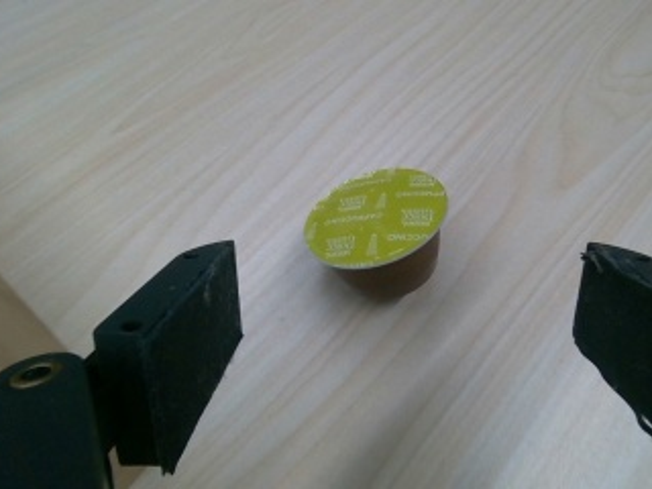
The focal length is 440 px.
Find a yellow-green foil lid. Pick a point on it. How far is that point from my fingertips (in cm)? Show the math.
Where the fingertips would meet: at (406, 274), depth: about 11.4 cm
Yellow-green foil lid: at (377, 231), depth: about 15.5 cm
Forward = object depth - fingertip depth = 15.5 - 11.4 = 4.1 cm
Right of the fingertips: about -0.6 cm
Down from the fingertips: about -1.2 cm
Straight-line distance = sqrt(forward^2 + right^2 + down^2) = sqrt(4.1^2 + (-0.6)^2 + (-1.2)^2) = 4.3 cm
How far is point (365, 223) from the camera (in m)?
0.159
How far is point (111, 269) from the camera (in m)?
0.189
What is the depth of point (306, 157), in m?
0.217
